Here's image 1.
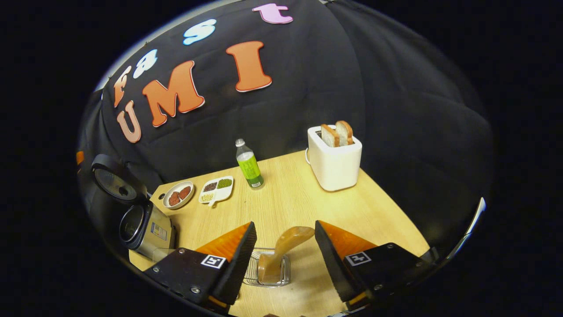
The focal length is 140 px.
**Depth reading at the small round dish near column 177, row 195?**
54.2 centimeters

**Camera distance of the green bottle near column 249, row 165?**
46.0 centimeters

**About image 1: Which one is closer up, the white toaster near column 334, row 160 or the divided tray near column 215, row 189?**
the white toaster

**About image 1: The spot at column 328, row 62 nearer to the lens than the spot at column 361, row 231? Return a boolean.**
false

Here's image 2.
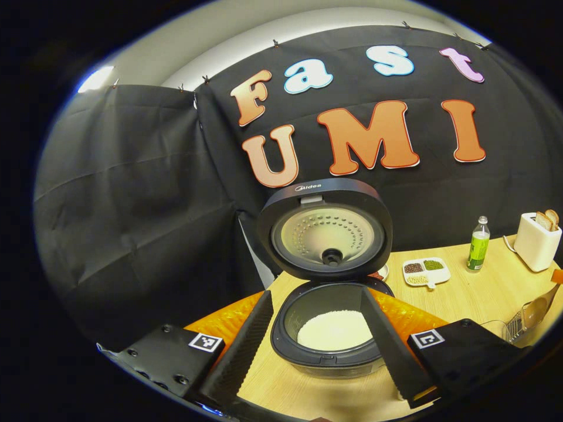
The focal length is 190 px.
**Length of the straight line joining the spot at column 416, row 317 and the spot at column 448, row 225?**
73.0 centimeters

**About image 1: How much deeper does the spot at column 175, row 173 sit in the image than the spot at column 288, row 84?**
15.4 centimeters

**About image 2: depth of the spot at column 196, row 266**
80.6 centimeters

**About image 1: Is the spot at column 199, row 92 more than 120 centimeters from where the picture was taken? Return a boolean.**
false

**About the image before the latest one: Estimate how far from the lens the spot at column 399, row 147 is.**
52.4 centimeters

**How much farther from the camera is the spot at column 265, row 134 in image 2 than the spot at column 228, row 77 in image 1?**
34.3 centimeters

